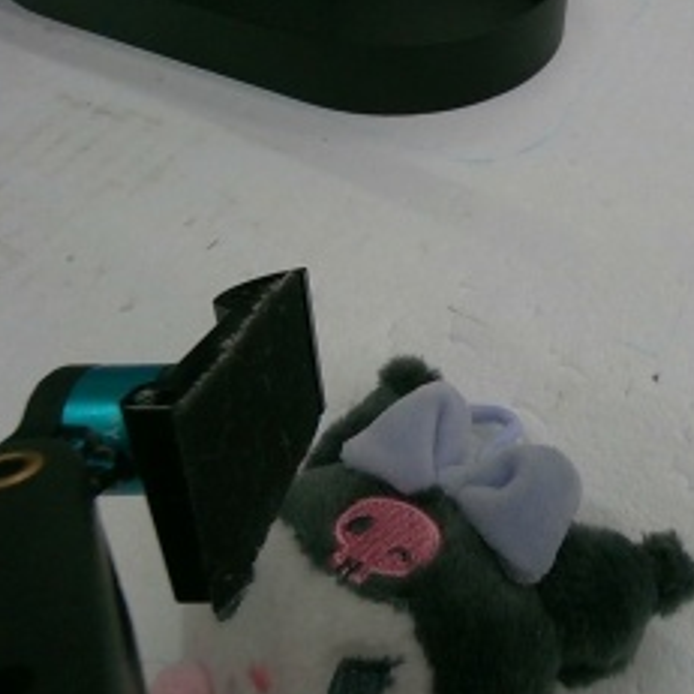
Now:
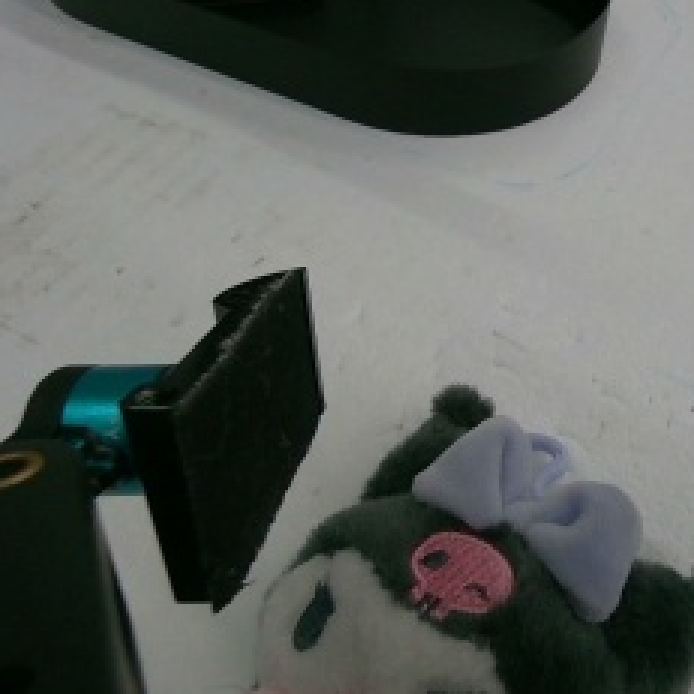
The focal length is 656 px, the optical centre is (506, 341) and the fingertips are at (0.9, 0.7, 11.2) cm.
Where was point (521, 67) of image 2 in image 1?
[479, 41]
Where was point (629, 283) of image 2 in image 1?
[589, 254]
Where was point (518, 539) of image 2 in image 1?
[449, 503]
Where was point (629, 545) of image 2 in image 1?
[565, 506]
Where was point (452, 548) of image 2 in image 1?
[379, 513]
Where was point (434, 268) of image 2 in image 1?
[390, 246]
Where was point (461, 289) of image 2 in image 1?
[417, 265]
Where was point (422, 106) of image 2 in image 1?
[380, 85]
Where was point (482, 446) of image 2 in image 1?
[416, 411]
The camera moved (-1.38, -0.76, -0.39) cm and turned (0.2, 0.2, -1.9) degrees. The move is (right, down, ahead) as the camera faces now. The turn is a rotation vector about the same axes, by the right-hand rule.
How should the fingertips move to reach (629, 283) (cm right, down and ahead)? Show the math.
In image 1: (589, 254)
Lens distortion: small
With the camera's turn undone = (589, 254) rotated by (-0.2, -0.2, 1.9) degrees = (589, 259)
Parallax in x = 589 − 629 = -40 px
Pixels from centre = 589 − 506 = 83 px
Depth = (focal length × move right − pixels from centre × move ahead) / parallax = (656 × (-1.38) − 83 × (-0.39)) / (-40) = (-905.28 − (-32.37)) / (-40) = -872.91 / (-40) = 21.8 cm
Right of the camera = (x − centre x) × depth / focal length = (629 − 506) × 21.8 / 656 = 4.1 cm
Down from the camera = (y − centre y) × depth / focal length = (283 − 341) × 21.8 / 656 = -1.9 cm
From the fingertips = (right, down, depth) − fingertips = (4.1, -1.9, 21.8) − (0.9, 0.7, 11.2) = (3.2, -2.6, 10.6) cm
Would closing now pinch that exact spot? no
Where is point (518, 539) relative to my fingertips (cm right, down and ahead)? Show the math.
In image 1: (449, 503)
Lens distortion: small
With the camera's turn undone = (449, 503) rotated by (-0.2, -0.2, 1.9) degrees = (441, 503)
Parallax in x = 441 − 518 = -77 px
Pixels from centre = 441 − 506 = -65 px
Depth = (focal length × move right − pixels from centre × move ahead) / parallax = (656 × (-1.38) − (-65) × (-0.39)) / (-77) = (-905.28 − 25.35) / (-77) = -930.63 / (-77) = 12.1 cm
Right of the camera = (x − centre x) × depth / focal length = (518 − 506) × 12.1 / 656 = 0.2 cm
Down from the camera = (y − centre y) × depth / focal length = (539 − 341) × 12.1 / 656 = 3.7 cm
From the fingertips = (right, down, depth) − fingertips = (0.2, 3.7, 12.1) − (0.9, 0.7, 11.2) = (-0.7, 3.0, 0.9) cm
Would closing now pinch that exact spot? no
